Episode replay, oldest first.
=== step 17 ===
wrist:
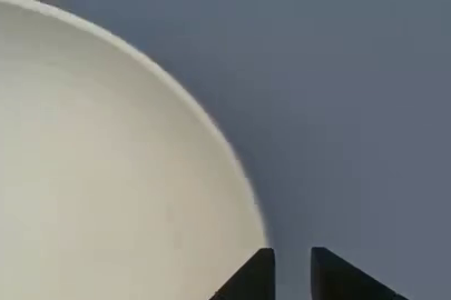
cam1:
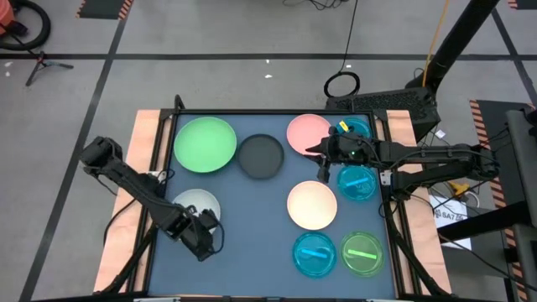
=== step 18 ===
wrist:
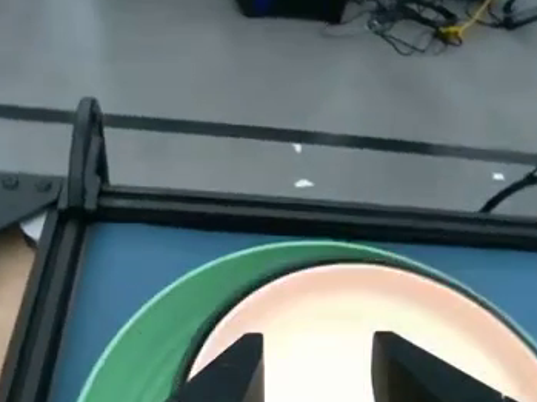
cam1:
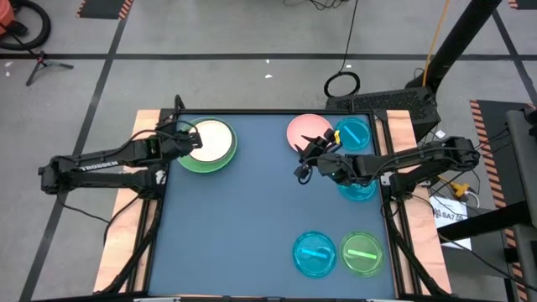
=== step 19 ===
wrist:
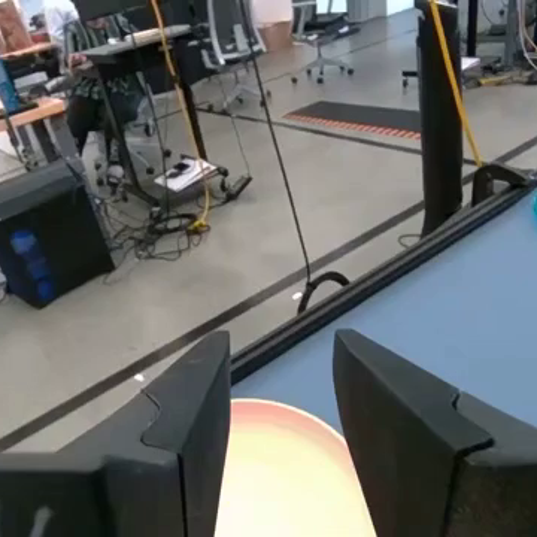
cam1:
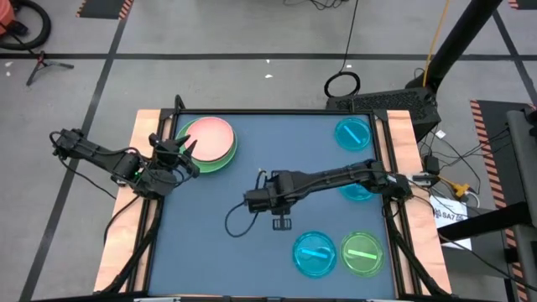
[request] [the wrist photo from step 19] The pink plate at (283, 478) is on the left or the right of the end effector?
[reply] The answer is right.
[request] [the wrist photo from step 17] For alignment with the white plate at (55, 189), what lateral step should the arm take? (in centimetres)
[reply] Probably 9.0 centimetres to the left.
